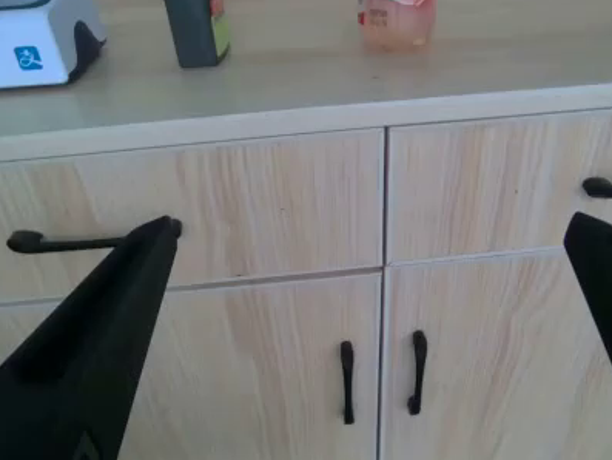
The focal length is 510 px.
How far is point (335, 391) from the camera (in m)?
0.56
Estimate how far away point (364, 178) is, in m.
0.38
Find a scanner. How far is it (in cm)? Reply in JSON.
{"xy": [8, 27], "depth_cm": 37.6}
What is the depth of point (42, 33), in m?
0.38
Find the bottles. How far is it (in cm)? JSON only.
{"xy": [193, 17], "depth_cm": 39.8}
